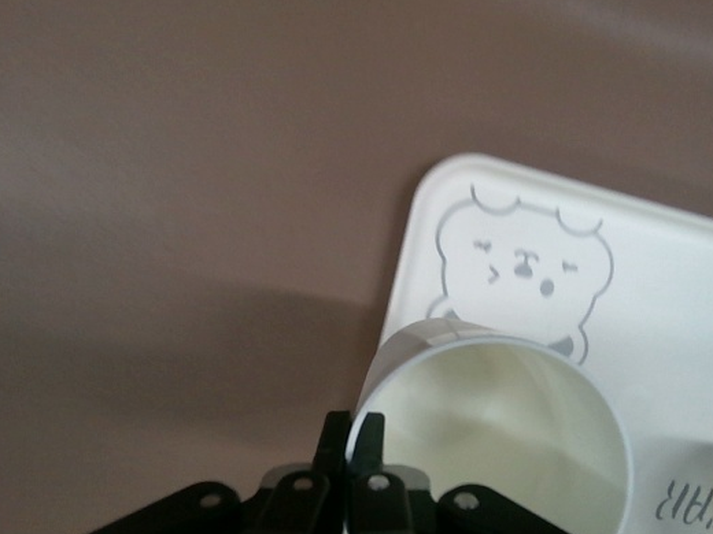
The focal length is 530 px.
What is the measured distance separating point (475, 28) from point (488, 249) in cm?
12.1

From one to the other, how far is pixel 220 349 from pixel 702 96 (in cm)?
30.5

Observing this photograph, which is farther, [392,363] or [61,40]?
[61,40]

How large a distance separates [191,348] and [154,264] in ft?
0.151

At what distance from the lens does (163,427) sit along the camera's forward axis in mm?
272

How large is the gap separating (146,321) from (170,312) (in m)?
0.013

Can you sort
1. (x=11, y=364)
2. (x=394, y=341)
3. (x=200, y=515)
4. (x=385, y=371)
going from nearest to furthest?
1. (x=200, y=515)
2. (x=385, y=371)
3. (x=394, y=341)
4. (x=11, y=364)

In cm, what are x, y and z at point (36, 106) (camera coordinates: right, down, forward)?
(-15.7, -7.9, 26.7)

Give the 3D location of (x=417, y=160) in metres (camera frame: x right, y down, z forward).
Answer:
(0.033, -0.057, 0.281)

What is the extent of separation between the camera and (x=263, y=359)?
0.276m

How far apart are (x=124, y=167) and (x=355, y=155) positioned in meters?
0.116

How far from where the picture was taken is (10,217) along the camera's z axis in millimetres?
267

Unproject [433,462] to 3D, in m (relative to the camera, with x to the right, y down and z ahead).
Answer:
(0.032, 0.081, 0.218)

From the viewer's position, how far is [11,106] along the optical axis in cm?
26.7

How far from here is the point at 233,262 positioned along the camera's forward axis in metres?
0.274

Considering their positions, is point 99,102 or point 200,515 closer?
point 200,515

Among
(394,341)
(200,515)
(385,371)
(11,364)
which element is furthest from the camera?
(11,364)

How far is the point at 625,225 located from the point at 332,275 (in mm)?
165

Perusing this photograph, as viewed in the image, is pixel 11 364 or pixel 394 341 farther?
pixel 11 364

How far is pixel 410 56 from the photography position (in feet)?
0.922

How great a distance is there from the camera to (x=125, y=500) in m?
0.271

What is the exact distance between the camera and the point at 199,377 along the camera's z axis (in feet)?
0.897

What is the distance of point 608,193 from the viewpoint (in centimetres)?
28.0
